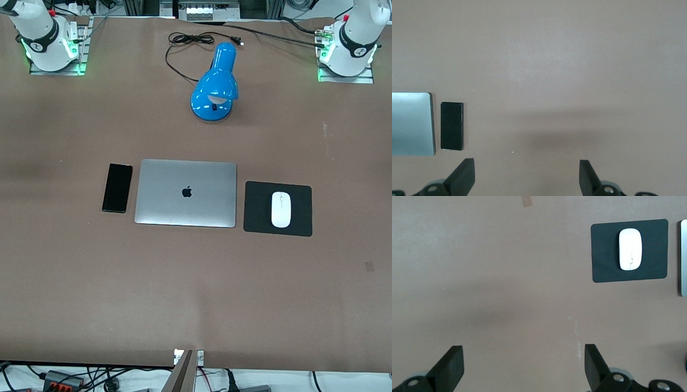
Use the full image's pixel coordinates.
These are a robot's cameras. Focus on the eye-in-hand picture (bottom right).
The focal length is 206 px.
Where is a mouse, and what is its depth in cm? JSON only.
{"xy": [630, 249], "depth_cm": 54.3}
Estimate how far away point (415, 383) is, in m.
0.102
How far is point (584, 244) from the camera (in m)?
0.564
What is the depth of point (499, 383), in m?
0.639
